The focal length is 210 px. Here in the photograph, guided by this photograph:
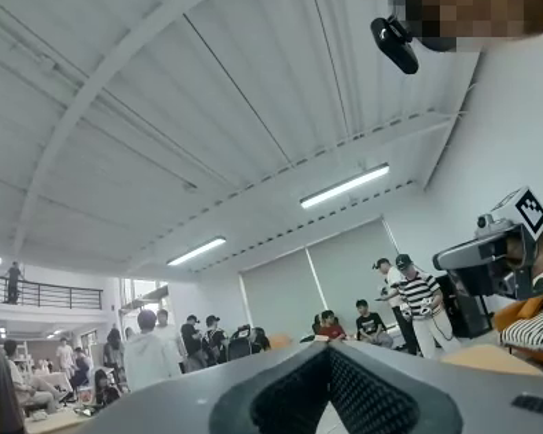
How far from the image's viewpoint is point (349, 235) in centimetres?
394.7

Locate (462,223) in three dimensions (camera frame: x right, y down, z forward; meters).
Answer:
(3.010, 0.040, 2.441)

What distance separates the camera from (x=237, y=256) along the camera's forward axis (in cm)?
483.4

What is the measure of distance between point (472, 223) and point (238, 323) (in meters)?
4.963

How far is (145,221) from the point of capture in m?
2.714

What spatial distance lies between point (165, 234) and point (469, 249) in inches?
137.78

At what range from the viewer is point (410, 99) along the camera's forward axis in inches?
68.08

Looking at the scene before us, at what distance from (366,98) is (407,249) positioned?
292.0 centimetres

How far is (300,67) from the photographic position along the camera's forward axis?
1.397 m

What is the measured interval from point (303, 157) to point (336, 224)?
210.5 cm

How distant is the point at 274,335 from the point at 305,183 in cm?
312.0

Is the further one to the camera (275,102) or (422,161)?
(422,161)

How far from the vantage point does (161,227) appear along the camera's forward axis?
2945 mm

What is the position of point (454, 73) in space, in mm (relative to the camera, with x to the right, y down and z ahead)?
(1704, -1522, 1356)

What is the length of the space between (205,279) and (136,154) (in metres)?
3.922

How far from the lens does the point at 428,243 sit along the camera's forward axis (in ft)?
10.373

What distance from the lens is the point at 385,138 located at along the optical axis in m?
2.059

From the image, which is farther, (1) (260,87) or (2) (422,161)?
(2) (422,161)

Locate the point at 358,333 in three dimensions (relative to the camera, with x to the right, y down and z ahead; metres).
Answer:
(1.432, 2.028, 3.046)

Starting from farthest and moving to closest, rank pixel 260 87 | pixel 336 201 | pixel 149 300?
pixel 149 300, pixel 336 201, pixel 260 87

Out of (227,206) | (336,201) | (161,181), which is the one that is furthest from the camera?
(336,201)

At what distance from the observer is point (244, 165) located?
2271mm

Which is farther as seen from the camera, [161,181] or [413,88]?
[161,181]
